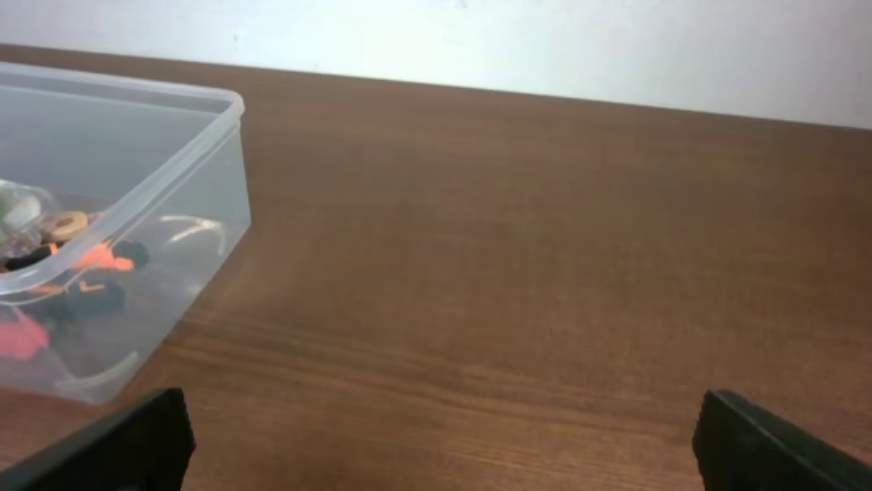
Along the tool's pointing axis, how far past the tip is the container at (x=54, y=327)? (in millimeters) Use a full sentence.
The along-axis distance from the fingertips to the container at (x=54, y=327) works out to 116 millimeters.

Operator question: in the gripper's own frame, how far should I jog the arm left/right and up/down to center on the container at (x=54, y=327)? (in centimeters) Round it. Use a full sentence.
The in-plane displacement from the gripper axis to the container at (x=54, y=327) amounts to 17 centimeters to the left and 7 centimeters down.

